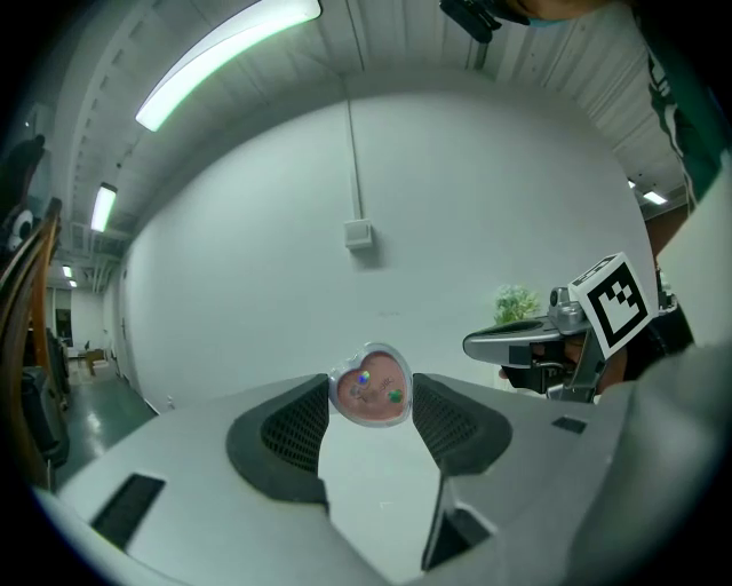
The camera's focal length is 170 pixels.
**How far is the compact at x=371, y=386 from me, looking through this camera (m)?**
Estimated at 0.098m.

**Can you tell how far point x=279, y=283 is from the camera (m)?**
0.622m from the camera.

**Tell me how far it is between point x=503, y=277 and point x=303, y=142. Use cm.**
My estimate is 103.5cm.

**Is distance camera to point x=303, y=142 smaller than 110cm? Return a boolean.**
true

